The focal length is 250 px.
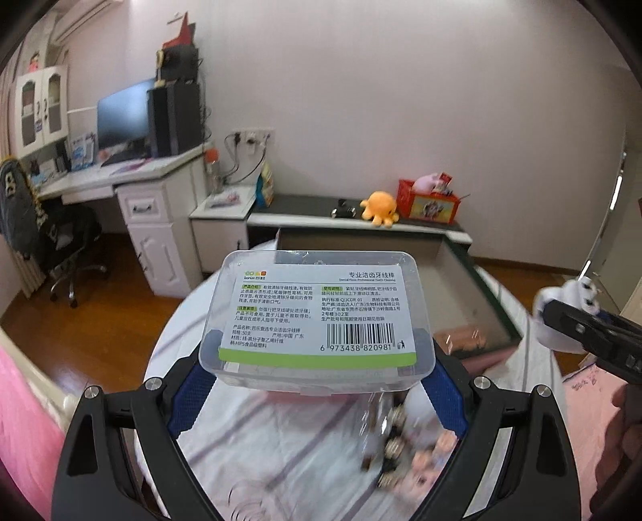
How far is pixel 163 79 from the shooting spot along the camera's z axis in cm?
73.8

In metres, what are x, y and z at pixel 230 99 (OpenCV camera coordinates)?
(-0.466, -0.899, 1.078)

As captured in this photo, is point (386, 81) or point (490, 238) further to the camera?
point (490, 238)

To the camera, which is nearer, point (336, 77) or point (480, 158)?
point (336, 77)

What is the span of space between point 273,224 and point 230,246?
0.867 ft

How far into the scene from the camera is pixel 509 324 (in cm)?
22.4

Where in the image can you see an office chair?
(52, 236)

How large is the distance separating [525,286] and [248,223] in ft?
6.934

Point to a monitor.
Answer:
(124, 120)

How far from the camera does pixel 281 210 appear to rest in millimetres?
1222

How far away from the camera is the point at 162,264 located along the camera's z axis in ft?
3.541

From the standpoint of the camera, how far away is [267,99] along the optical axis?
1.089m

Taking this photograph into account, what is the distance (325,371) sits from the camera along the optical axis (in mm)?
77

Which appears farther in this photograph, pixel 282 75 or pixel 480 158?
pixel 480 158

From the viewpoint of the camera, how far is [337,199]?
1.381 metres

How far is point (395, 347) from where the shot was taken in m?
0.081

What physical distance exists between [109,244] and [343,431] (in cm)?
229.7

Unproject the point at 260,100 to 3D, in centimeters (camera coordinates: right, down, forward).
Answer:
(-29.4, -87.3, 109.0)

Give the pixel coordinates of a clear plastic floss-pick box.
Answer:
(317, 317)

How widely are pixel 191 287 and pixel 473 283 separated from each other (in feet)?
4.111
